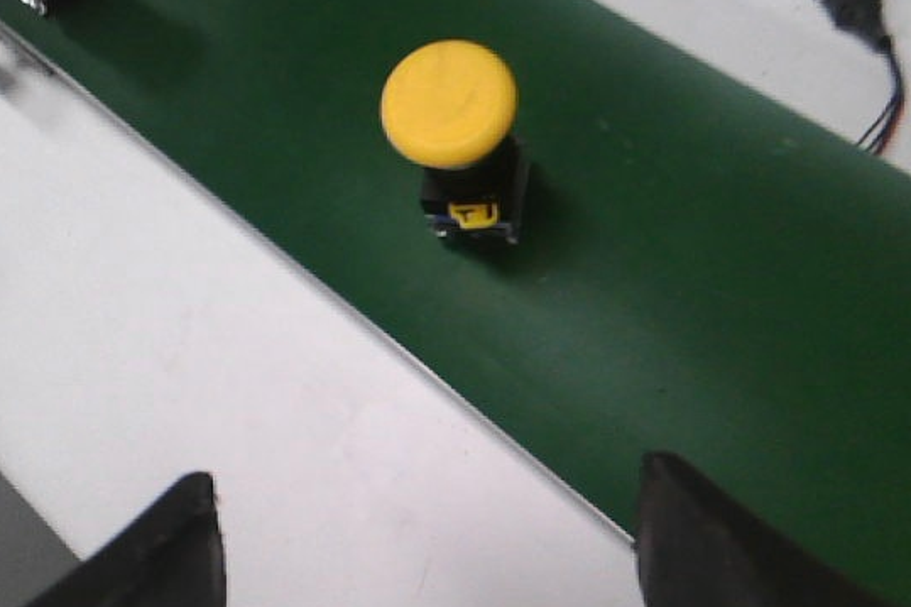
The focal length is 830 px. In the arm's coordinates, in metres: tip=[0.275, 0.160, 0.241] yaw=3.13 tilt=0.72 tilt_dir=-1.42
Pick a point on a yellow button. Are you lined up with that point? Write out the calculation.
Yellow button: pixel (448, 105)
Spot straight below the gripper: (518, 572)
Offset right in the image ≈ -0.005 m
Offset up in the image ≈ 0.110 m
Image right, in the arm's axes = (cos(yaw), sin(yaw)) = (cos(3.13), sin(3.13)) = (-1.000, 0.012)
Image up, in the arm's axes = (-sin(yaw), cos(yaw)) = (-0.012, -1.000)
Move = offset right × image right + offset up × image up = -0.005 × (-1.000, 0.012) + 0.110 × (-0.012, -1.000) = (0.004, -0.110) m
New position = tip + move = (0.275, 0.160) + (0.004, -0.110) = (0.279, 0.050) m
Distance to move = √(0.004² + (-0.110)²) = 0.110 m
Lined up (within 0.02 m)? 0.110 ≥ 0.02, so no
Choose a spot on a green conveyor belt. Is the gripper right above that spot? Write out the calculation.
Green conveyor belt: pixel (730, 291)
Spot straight below the gripper: (518, 572)
Offset right in the image ≈ 0.076 m
Offset up in the image ≈ 0.083 m
Image right, in the arm's axes = (cos(yaw), sin(yaw)) = (cos(3.13), sin(3.13)) = (-1.000, 0.012)
Image up, in the arm's axes = (-sin(yaw), cos(yaw)) = (-0.012, -1.000)
Move = offset right × image right + offset up × image up = 0.076 × (-1.000, 0.012) + 0.083 × (-0.012, -1.000) = (-0.077, -0.082) m
New position = tip + move = (0.275, 0.160) + (-0.077, -0.082) = (0.198, 0.078) m
Distance to move = √((-0.077)² + (-0.082)²) = 0.112 m
Lined up (within 0.02 m)? 0.112 ≥ 0.02, so no
